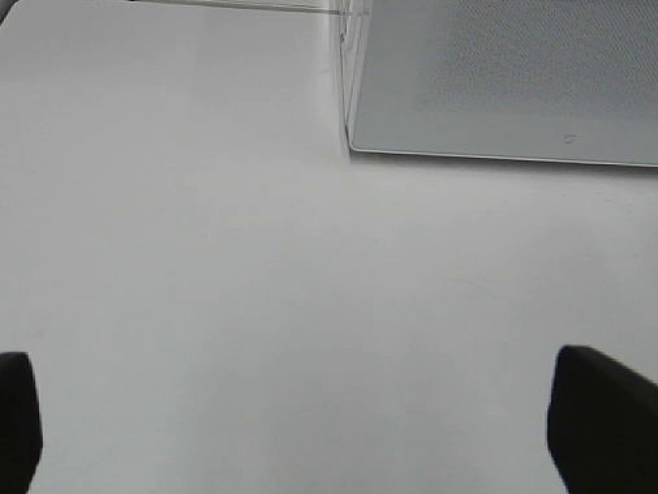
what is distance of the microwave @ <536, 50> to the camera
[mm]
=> Looks like 433 mm.
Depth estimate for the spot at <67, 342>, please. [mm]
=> That's 395 mm.
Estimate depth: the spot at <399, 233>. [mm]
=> It's 471 mm away.
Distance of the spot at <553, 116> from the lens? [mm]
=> The spot at <553, 116> sits about 477 mm away.
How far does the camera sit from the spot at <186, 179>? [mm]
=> Roughly 495 mm from the viewpoint.
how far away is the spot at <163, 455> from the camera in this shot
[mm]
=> It's 354 mm away.
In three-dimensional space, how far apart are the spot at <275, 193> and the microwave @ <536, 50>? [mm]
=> 207 mm
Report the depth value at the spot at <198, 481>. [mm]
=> It's about 346 mm away.
